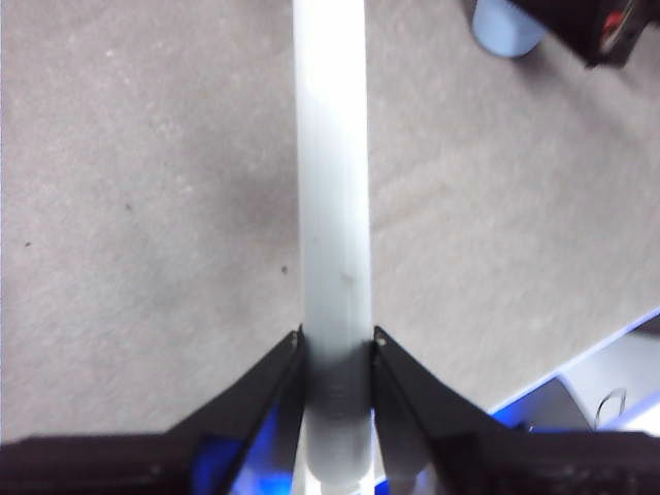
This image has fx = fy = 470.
[request] Please estimate how far the cup brush at (x=331, y=187) lies from pixel (x=472, y=161). Give it in centimetres.
[reply] I get 28 cm.
[request] Has the cup brush at (x=331, y=187) got more than 6.9 cm of space between it and the camera? True or false?
[reply] True.
[request] How far does the camera sit from pixel (x=507, y=29), in centimetres?
[reply] Close to 37 cm.
[request] What distance separates pixel (x=446, y=20) from the camera, in centimetres?
[reply] 40 cm or so.
[request] Say which is nearer to the lens: pixel (x=343, y=477) or pixel (x=634, y=168).
[reply] Pixel (x=343, y=477), by the look of it.
